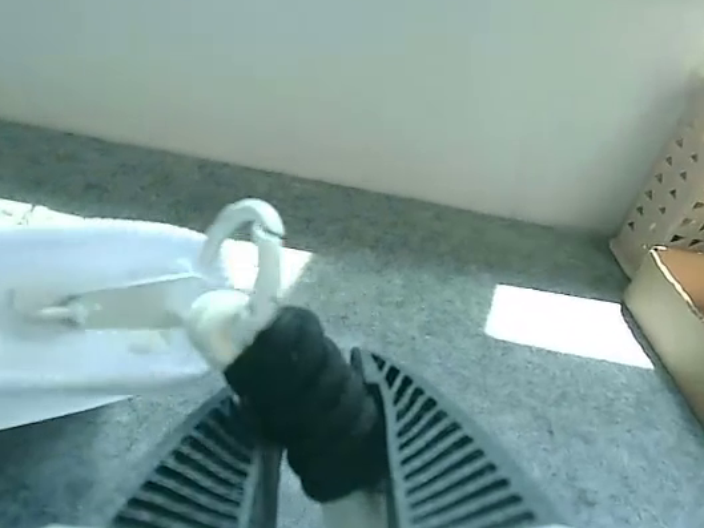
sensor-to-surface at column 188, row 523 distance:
82mm
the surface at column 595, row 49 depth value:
444mm
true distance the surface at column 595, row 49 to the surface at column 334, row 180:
228mm
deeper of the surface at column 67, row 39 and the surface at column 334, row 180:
the surface at column 334, row 180
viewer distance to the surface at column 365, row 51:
440mm
